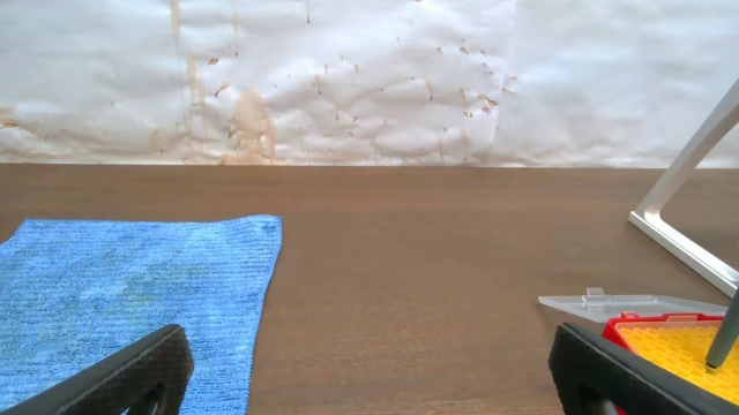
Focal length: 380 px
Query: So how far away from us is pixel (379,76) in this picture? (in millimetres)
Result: 568 mm
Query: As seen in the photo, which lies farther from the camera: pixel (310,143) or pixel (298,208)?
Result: Pixel (310,143)
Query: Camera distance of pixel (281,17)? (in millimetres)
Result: 525 mm
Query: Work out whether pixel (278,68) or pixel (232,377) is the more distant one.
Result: Pixel (278,68)
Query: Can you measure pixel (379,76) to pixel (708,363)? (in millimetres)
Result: 487 mm
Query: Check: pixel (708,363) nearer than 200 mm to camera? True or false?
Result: False
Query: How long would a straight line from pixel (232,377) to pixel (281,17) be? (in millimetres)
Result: 468 mm
